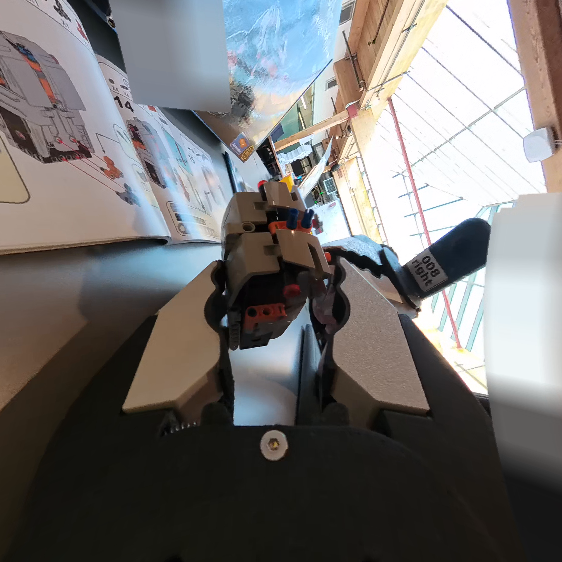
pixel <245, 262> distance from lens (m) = 0.10
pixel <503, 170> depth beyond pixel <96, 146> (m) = 4.21
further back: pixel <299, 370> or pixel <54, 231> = pixel <299, 370>
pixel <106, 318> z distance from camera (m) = 0.10
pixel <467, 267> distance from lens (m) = 0.22
